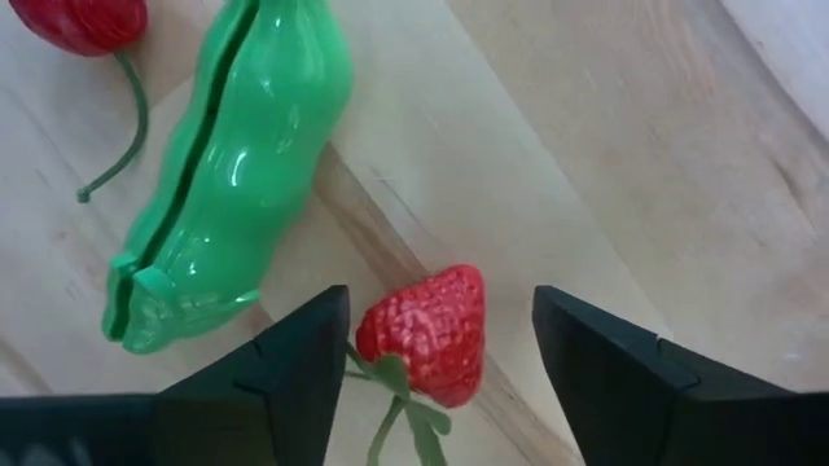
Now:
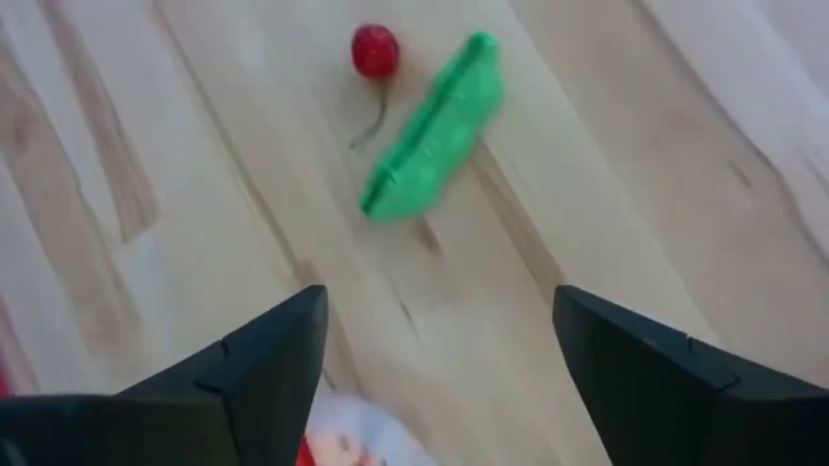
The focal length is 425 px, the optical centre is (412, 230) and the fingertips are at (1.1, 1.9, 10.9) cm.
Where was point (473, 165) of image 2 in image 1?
[324, 199]
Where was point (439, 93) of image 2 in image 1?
[213, 81]
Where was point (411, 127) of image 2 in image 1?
[173, 164]
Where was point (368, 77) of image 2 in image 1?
[86, 51]
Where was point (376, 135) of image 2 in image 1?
[139, 161]
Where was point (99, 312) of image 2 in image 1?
out of view
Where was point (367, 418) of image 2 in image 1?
out of view
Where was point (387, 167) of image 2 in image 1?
[130, 266]
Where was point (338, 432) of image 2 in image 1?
out of view
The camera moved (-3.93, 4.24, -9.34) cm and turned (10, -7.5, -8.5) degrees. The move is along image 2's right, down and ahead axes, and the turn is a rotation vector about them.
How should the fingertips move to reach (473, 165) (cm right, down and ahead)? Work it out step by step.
In image 1: (324, 199)
Lens distortion: small
Without the rotation = (324, 199) rotated by (-10, 7.5, 8.5) degrees = (381, 265)
Parallax in y = 265 - 165 = 100 px
Pixels from centre = 265 - 230 = 35 px
Depth = (focal length * move down - pixels from centre * move ahead) / parallax = (425 * 4.24 - 35 * (-9.34)) / 100 = (1802 - (-326.9)) / 100 = 2128.9 / 100 = 21.3 cm
Right of the camera = (x - centre x) * depth / focal length = (473 - 412) * 21.3 / 425 = 3.1 cm
Down from the camera = (y - centre y) * depth / focal length = (165 - 230) * 21.3 / 425 = -3.3 cm
Offset = (right, down, depth) - fingertips = (3.1, -3.3, 21.3) - (1.1, 1.9, 10.9) = (2.0, -5.2, 10.4) cm
Between the fingers? no
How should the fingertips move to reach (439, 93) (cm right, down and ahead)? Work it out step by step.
In image 1: (213, 81)
Lens distortion: small
Without the rotation = (213, 81) rotated by (-10, 7.5, 8.5) degrees = (301, 144)
Parallax in x = 301 - 439 = -138 px
Pixels from centre = 301 - 412 = -111 px
Depth = (focal length * move right - pixels from centre * move ahead) / parallax = (425 * (-3.93) - (-111) * (-9.34)) / (-138) = (-1670.25 - 1036.74) / (-138) = -2706.99 / (-138) = 19.6 cm
Right of the camera = (x - centre x) * depth / focal length = (439 - 412) * 19.6 / 425 = 1.2 cm
Down from the camera = (y - centre y) * depth / focal length = (93 - 230) * 19.6 / 425 = -6.3 cm
Offset = (right, down, depth) - fingertips = (1.2, -6.3, 19.6) - (1.1, 1.9, 10.9) = (0.1, -8.2, 8.7) cm
Between the fingers? no
